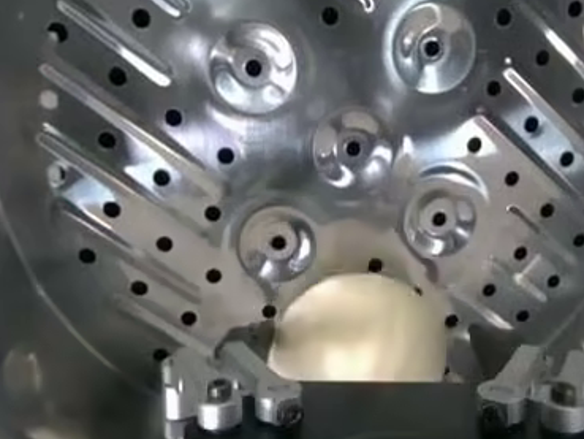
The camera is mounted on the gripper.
Work out how far the shiny steel steamer seen at 154,106 is from the camera's viewpoint.
Depth: 208 mm.
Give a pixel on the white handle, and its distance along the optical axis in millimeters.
I can't tell, because I don't see any white handle.
Determine whether the spot at pixel 413,137 is located at a distance greater than 500 mm from the camera. (yes/no)
No.
